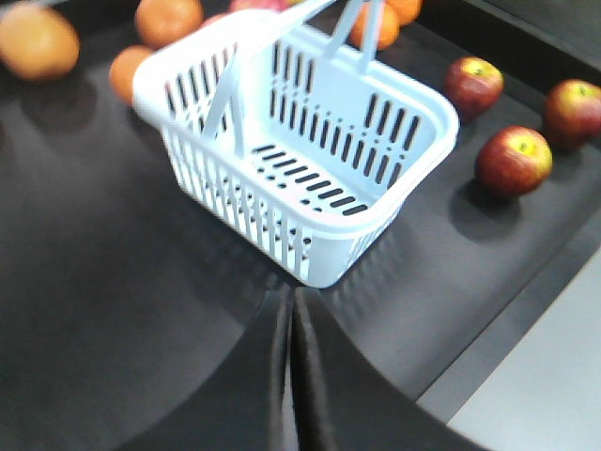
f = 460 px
Query: Depth check: is the surface at 482,44 in front of the surface at 119,113 from the camera's point of view? Yes or no?
Result: no
Query: Depth check: is the surface at 269,359 in front of the surface at 406,376 from the camera's point of view? Yes or no?
Result: yes
Query: Depth check: is the surface at 346,319 in front of the surface at 481,208 from the camera's point of view? Yes or no?
Result: yes
Query: From this vantage point, how far off is the surface at 450,334? Tell me briefly.
Result: Roughly 18.7 inches from the viewpoint.
Query: How far is the surface at 346,319 located from the surface at 269,359? Tell me briefly.
Result: roughly 16.2 inches
Query: What's the straight distance from the surface at 406,376 over to the surface at 450,334? Tell me briefly.
Result: About 2.7 inches.
Query: Could you tell me how far apart the surface at 482,44 and the surface at 119,113 really are? Tell me briefly.
Result: It's about 22.8 inches.
